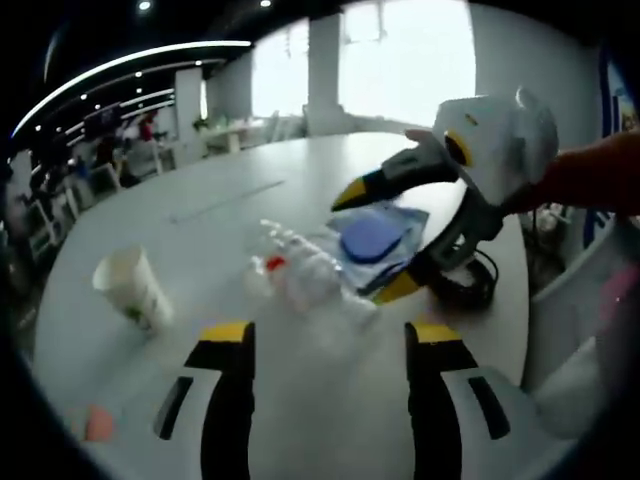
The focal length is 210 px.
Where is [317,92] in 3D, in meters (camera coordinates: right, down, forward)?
(-0.167, -2.083, 2.622)

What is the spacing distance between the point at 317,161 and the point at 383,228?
18.89 inches

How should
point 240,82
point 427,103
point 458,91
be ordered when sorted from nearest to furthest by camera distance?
point 458,91, point 427,103, point 240,82

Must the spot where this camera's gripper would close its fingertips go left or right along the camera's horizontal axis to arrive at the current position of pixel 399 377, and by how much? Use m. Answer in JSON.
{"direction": "right", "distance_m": 0.061}

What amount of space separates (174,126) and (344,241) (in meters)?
5.710

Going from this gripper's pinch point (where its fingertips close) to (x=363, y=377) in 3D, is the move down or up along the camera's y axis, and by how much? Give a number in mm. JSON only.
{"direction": "down", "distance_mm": 66}

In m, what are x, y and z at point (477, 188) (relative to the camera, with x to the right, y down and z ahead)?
(0.098, -0.030, 0.113)

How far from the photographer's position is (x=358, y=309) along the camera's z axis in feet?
0.543

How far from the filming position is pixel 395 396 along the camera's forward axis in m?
0.125

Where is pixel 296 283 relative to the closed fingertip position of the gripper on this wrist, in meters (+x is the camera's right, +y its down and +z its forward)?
(-0.026, -0.007, 0.058)

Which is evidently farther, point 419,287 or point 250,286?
point 250,286

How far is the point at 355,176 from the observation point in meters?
0.568

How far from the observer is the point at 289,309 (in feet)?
0.667

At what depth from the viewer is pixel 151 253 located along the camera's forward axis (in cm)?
26.3

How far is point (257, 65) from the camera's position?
310.3 cm

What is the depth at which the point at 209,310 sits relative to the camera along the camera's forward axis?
7.53 inches

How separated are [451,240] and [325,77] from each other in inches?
125.85

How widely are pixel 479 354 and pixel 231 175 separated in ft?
2.318

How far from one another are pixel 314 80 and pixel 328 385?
11.191ft

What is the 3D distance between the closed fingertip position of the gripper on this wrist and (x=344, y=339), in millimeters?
69

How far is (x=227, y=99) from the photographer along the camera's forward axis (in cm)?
413.9

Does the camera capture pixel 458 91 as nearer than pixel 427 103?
Yes

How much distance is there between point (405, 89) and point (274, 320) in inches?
101.05

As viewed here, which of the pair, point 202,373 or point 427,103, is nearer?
point 202,373

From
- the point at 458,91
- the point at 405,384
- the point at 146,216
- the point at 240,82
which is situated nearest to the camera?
the point at 405,384

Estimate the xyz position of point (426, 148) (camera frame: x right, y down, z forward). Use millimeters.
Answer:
(86, -76, 163)

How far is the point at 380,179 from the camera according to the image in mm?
186
